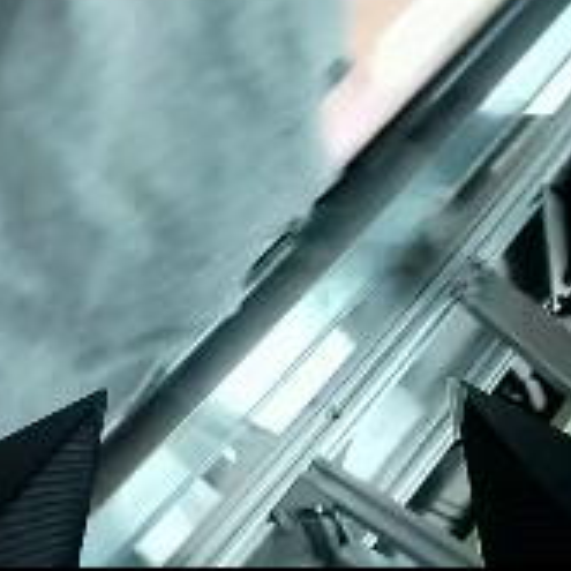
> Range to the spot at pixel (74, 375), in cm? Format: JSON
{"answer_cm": 37.6}
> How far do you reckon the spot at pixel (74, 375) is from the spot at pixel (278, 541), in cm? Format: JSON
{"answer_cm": 22.1}
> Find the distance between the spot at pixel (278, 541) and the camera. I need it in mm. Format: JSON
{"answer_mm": 534}
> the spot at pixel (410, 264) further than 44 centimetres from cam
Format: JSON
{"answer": true}
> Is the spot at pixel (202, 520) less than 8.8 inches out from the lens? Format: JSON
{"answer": false}
